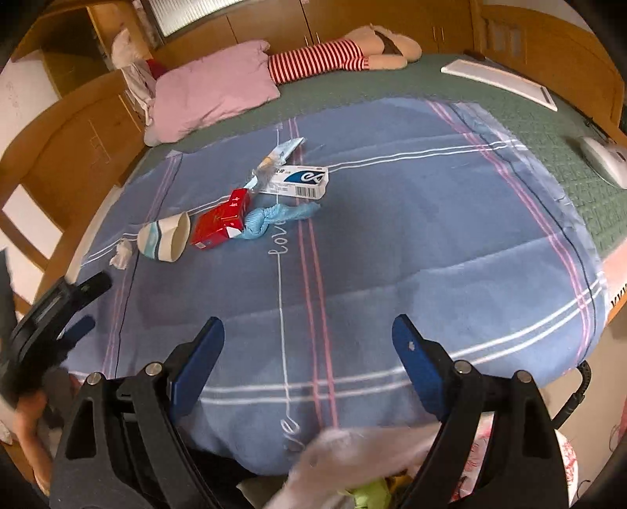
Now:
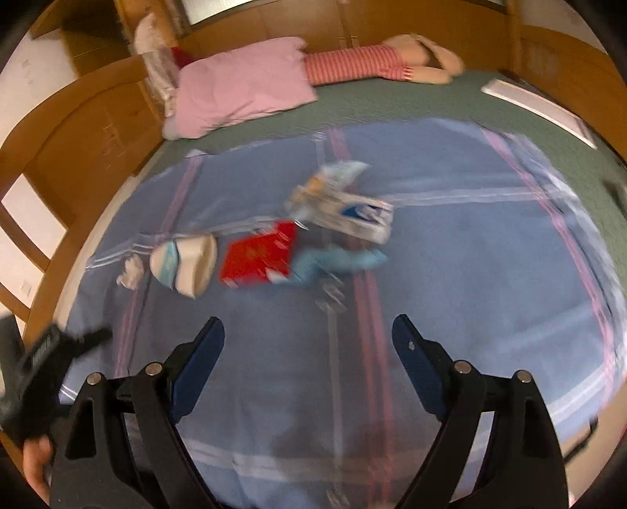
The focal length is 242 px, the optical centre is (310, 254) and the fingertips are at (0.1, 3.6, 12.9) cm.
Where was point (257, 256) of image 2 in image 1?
[219, 219]
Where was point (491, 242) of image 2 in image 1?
[426, 189]
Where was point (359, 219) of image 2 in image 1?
[300, 182]
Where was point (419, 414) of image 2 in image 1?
[356, 336]
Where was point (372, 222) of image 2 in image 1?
[310, 183]
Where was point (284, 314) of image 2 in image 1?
[241, 261]
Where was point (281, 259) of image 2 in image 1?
[237, 217]
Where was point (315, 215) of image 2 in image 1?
[268, 186]
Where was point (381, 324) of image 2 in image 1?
[319, 260]
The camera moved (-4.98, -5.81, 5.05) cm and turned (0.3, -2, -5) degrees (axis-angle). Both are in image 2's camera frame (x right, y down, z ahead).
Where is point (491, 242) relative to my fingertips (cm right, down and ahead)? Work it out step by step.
Match in image 1: (426, 189)
Lens distortion: too large to triangulate
Depth ≈ 23.9 cm
Right of the camera ≈ 22.6 cm
Down from the camera ≈ -1.4 cm
Offset = (right, down, depth) − fingertips = (22.6, -1.4, 23.9) − (0.1, 3.6, 12.9) = (22.5, -5.0, 11.0) cm
Between the fingers? no
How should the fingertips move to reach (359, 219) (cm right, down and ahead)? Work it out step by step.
Match in image 1: (300, 182)
Lens distortion: small
With the camera's turn undone = (300, 182) rotated by (-0.3, 2, 5) degrees = (315, 183)
Disparity in x = 315 − 359 = -44 px
Pixels from centre = 315 − 310 = 5 px
Depth = (focal length × move right − pixels from centre × move ahead) / disparity = (242 × (-4.98) − 5 × 5.05) / (-44) = (-1205.16 − 25.25) / (-44) = -1230.41 / (-44) = 28.0 cm
Right of the camera = (x − centre x) × depth / focal length = (359 − 310) × 28.0 / 242 = 5.7 cm
Down from the camera = (y − centre y) × depth / focal length = (219 − 254) × 28.0 / 242 = -4.0 cm
Offset = (right, down, depth) − fingertips = (5.7, -4.0, 28.0) − (0.1, 3.6, 12.9) = (5.6, -7.6, 15.1) cm
Between the fingers? no
